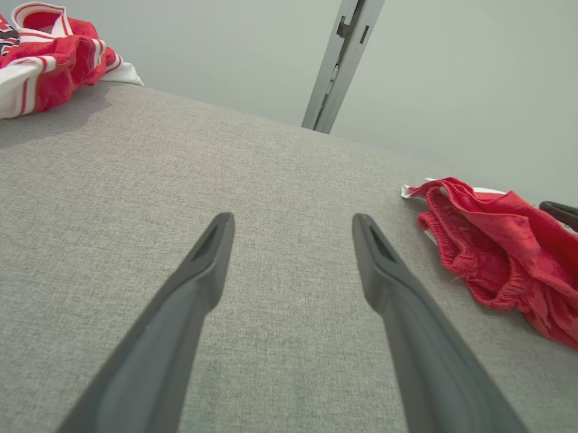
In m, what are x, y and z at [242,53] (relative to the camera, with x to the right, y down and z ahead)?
(-0.099, -0.349, 0.609)

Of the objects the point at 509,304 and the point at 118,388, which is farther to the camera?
the point at 509,304

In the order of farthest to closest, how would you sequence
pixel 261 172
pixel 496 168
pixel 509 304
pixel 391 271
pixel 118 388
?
pixel 496 168 > pixel 261 172 > pixel 509 304 > pixel 391 271 > pixel 118 388

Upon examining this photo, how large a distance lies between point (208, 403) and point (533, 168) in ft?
3.479

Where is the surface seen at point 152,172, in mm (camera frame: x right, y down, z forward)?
(-114, -37, 241)

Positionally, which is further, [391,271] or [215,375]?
[215,375]

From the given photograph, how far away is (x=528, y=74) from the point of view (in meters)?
0.671

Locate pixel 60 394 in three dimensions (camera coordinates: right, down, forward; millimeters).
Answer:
(-103, 81, 128)

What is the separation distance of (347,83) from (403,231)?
1.664 feet

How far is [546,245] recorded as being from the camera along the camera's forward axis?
8.46 inches

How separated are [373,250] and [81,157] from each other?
0.818 feet

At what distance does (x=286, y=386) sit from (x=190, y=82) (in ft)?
2.168

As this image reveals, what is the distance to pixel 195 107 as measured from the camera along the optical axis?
37.1 centimetres

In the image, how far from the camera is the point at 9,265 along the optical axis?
0.516ft

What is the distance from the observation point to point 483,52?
25.03 inches

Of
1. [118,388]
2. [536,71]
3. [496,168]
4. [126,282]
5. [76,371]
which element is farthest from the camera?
[496,168]

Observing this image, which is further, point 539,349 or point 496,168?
point 496,168

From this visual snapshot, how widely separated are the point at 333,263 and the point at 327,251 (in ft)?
0.035

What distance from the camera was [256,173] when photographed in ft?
0.923

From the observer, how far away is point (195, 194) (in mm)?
236

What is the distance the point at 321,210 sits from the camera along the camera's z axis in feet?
0.876

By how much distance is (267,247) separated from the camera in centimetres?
21.8

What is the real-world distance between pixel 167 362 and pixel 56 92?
302 millimetres
